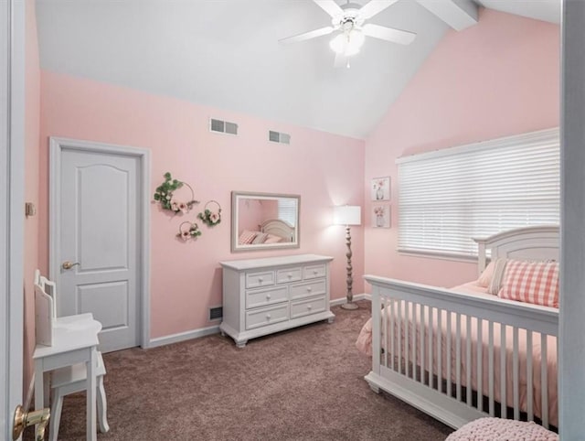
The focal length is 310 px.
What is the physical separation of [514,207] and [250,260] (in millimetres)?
2918

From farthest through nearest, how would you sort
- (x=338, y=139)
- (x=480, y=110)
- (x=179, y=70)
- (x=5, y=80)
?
(x=338, y=139) → (x=480, y=110) → (x=179, y=70) → (x=5, y=80)

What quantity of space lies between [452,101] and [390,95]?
2.75ft

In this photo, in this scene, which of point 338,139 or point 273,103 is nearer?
point 273,103

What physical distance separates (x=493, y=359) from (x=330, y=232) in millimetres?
2962

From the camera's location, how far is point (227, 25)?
2.80m

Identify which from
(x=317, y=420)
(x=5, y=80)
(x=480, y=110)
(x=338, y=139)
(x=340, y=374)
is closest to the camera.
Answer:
(x=5, y=80)

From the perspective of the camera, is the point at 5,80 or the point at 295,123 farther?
the point at 295,123

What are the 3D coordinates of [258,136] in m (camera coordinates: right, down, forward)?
(-0.42, -1.02, 3.81)

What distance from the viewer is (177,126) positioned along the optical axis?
3.24 metres

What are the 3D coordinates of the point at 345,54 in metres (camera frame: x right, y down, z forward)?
(0.45, -1.40, 2.63)

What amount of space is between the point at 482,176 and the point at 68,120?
13.9 ft

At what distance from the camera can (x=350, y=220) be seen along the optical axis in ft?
14.2

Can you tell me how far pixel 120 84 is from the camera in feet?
9.54

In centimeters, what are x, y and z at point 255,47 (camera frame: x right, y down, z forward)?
(-36, -171, 307)

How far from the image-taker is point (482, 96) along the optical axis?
3.55m

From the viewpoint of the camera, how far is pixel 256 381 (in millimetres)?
2479

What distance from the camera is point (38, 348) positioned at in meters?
1.62

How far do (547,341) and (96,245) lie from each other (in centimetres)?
340

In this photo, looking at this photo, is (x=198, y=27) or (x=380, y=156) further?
(x=380, y=156)

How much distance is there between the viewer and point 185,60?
297 cm

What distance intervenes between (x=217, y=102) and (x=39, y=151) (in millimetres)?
1684

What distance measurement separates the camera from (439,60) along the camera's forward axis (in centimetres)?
393
